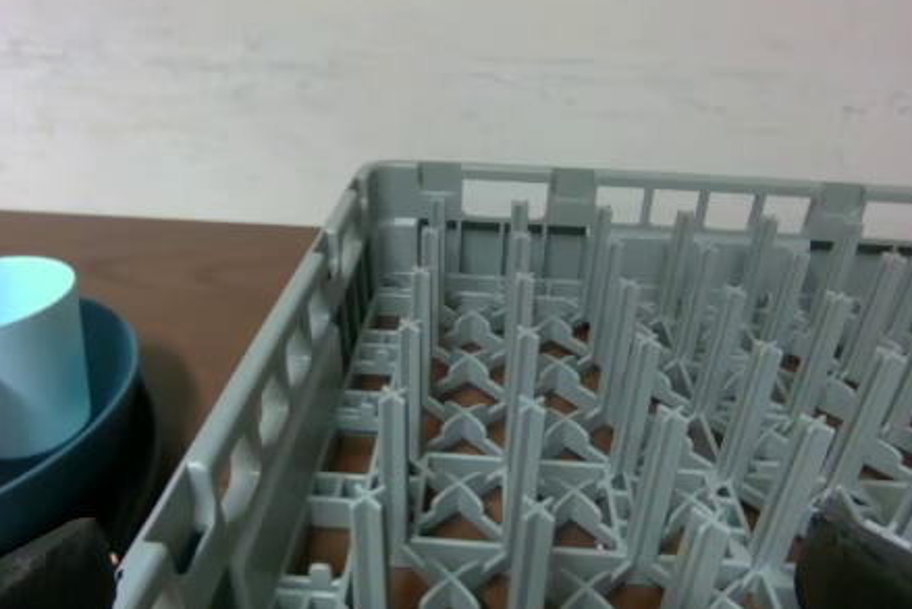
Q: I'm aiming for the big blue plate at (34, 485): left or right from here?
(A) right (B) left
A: B
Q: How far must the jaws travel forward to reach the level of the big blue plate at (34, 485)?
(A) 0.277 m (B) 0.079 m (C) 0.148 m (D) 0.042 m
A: C
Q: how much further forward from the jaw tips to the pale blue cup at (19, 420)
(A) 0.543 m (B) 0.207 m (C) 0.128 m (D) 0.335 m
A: B
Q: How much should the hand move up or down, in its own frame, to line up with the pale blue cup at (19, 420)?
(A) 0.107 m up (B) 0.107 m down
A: B
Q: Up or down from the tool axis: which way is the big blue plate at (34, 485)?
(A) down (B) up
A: A
